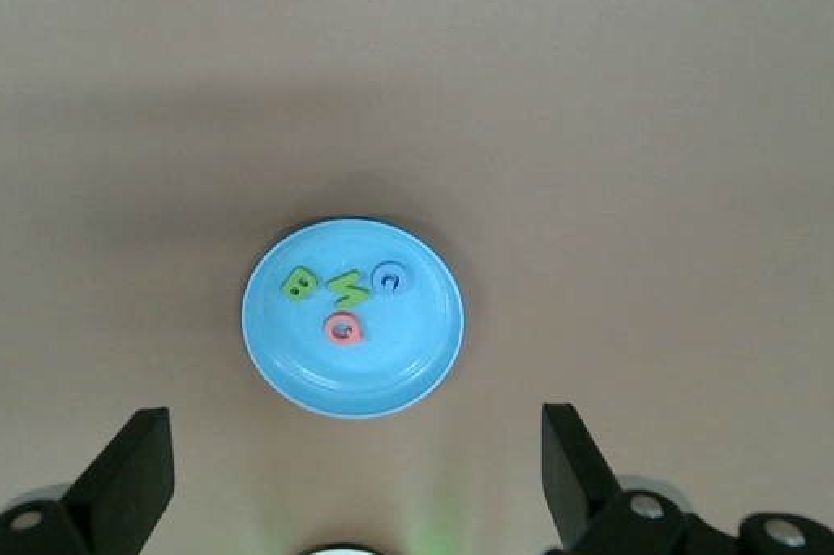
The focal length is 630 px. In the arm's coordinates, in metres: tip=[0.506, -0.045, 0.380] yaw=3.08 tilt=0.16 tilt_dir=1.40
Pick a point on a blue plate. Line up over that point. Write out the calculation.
Blue plate: at (352, 305)
Where the gripper would land: (388, 135)
Error right in the picture ≈ -0.035 m
Error up in the picture ≈ -0.154 m
Picture right, in the arm's axes = (cos(yaw), sin(yaw)) = (cos(3.08), sin(3.08)) = (-0.998, 0.062)
Picture up, in the arm's axes = (-sin(yaw), cos(yaw)) = (-0.062, -0.998)
Move = error right * picture right + error up * picture up = -0.035 * (-0.998, 0.062) + (-0.154) * (-0.062, -0.998) = (0.044, 0.152) m
Target = tip + move = (0.506, -0.045) + (0.044, 0.152) = (0.550, 0.107) m
Distance to move = sqrt(0.044^2 + 0.152^2) = 0.158 m
Lined up to begin with (within 0.02 m)? 0.158 >= 0.02, so no
